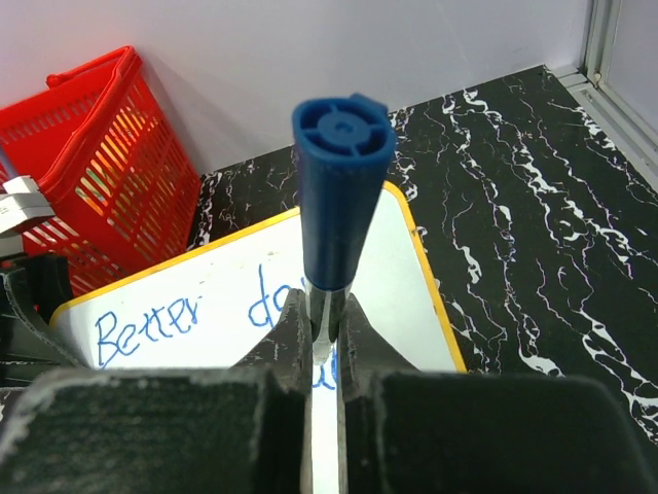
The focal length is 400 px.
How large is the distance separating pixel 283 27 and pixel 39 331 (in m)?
0.487

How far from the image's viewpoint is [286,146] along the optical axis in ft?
2.363

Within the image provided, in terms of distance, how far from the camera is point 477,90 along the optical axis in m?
0.641

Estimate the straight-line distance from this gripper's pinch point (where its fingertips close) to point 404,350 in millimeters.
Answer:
146

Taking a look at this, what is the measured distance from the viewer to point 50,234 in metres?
0.429

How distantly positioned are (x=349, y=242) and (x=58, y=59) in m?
0.714

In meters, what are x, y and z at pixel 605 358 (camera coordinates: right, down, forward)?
(0.236, 0.093, 0.345)

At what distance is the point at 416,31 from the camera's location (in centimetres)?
58.6

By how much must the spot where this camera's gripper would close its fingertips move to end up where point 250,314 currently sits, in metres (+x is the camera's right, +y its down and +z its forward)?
(-0.058, 0.026, 0.141)

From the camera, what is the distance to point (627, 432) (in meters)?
0.031

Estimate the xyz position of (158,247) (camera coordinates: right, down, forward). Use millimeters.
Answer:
(-238, -5, 549)

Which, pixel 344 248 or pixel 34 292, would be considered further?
pixel 34 292

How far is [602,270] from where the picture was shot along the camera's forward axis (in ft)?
1.293

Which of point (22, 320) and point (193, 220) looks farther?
point (193, 220)

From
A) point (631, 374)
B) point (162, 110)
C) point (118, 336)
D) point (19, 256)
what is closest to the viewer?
point (118, 336)

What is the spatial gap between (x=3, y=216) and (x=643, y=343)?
54.3 cm

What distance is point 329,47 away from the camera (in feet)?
1.956

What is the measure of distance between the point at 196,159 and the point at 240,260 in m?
0.507

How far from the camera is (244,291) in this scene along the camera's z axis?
0.291 m

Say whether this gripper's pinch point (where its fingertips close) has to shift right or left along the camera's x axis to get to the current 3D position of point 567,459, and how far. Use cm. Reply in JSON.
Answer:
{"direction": "right", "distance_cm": 1.9}

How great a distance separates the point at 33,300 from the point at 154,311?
0.162m

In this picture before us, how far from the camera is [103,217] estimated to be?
44.7cm

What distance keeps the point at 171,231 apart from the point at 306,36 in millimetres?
346

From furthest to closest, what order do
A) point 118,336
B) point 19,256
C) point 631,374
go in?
1. point 19,256
2. point 631,374
3. point 118,336

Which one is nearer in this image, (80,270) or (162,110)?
(80,270)

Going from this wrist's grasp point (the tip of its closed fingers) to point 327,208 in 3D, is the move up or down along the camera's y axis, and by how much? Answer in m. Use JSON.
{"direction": "up", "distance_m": 0.026}

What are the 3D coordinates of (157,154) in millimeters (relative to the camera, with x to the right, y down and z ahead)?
(-258, -142, 589)
